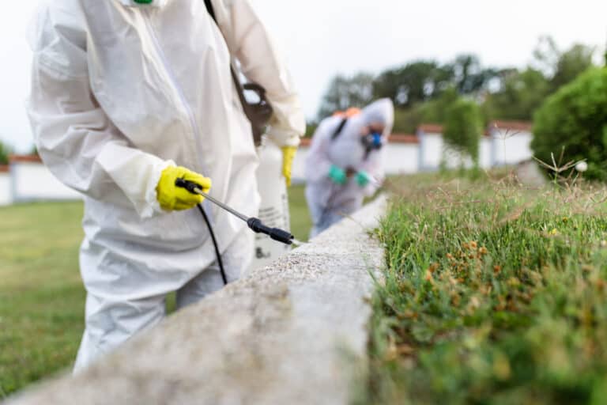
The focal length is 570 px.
When the black rubber hose at (214, 244) and the spray wand at (249, 221) are compared by camera distance, the farther is the black rubber hose.
Measured point to point, the spray wand at (249, 221) and the yellow rubber glove at (177, 193) are 0.22m apart.
The range from the camera to the surface at (42, 138) is 1.68m.
The depth of the yellow rubber glove at (177, 193) is 1.59m.
The range from the camera to the suit zipper at (172, 78) is 1.67m.
